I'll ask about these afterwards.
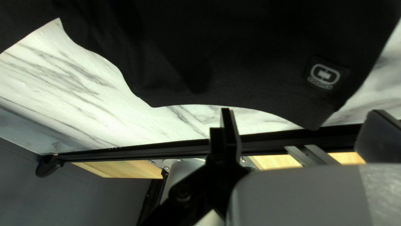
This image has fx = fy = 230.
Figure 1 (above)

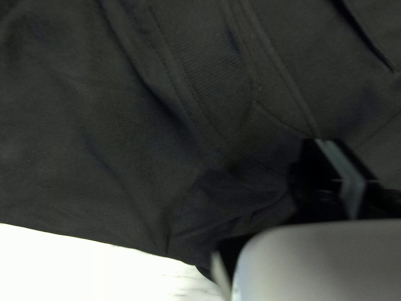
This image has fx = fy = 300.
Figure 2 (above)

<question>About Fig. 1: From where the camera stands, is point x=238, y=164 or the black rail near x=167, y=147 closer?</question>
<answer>point x=238, y=164</answer>
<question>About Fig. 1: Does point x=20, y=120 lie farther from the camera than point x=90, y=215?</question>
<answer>no</answer>
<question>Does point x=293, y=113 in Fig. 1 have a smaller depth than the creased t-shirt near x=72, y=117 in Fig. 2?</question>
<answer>no</answer>
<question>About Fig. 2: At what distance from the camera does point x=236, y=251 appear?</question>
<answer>3.8 in</answer>
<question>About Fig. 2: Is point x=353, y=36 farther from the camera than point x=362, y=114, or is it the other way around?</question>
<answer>point x=362, y=114</answer>
